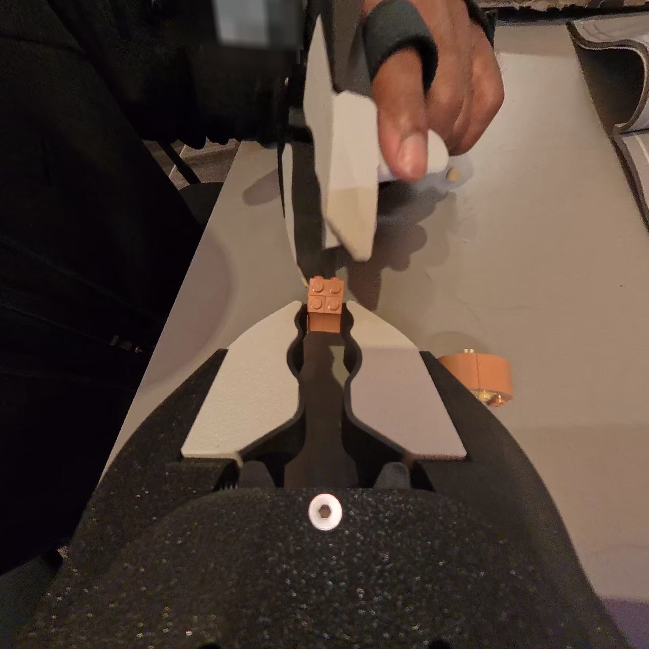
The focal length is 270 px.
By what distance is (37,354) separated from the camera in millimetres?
183

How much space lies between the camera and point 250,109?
295 millimetres

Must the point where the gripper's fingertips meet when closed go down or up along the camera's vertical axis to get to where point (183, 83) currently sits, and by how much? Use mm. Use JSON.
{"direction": "up", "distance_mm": 239}

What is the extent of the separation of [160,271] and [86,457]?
0.591ft

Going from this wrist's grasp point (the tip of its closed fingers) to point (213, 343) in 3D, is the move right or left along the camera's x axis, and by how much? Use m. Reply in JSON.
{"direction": "left", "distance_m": 0.084}

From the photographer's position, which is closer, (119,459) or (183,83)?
(119,459)

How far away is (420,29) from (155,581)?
0.166 metres

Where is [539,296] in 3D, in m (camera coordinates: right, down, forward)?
(0.121, -0.016, 0.154)

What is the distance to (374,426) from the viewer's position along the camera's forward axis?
0.069 m

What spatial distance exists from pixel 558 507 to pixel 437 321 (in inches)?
3.89

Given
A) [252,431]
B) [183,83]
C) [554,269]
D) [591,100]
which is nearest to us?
[252,431]

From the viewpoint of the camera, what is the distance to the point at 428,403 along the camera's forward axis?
76 millimetres

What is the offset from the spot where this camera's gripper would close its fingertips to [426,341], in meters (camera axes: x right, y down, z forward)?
(0.060, 0.020, 0.018)

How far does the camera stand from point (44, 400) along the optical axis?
0.192 meters

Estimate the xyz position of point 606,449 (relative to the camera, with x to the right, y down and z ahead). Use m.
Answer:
(0.124, 0.055, 0.120)

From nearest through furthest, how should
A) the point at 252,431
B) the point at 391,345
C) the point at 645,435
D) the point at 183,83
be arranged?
1. the point at 252,431
2. the point at 391,345
3. the point at 645,435
4. the point at 183,83

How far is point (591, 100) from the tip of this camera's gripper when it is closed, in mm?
252

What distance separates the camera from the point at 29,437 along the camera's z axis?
0.623 ft

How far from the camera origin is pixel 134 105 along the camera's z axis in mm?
275

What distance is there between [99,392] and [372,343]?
9.86 inches

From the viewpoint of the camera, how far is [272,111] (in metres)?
0.281

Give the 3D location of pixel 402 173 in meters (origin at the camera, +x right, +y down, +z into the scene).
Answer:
(0.030, -0.057, 0.103)

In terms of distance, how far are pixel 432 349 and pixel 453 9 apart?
160mm

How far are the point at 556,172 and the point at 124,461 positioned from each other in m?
0.268

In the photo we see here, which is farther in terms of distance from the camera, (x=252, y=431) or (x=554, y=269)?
(x=554, y=269)

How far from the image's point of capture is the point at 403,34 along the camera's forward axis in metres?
0.096

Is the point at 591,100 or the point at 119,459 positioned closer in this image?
the point at 119,459
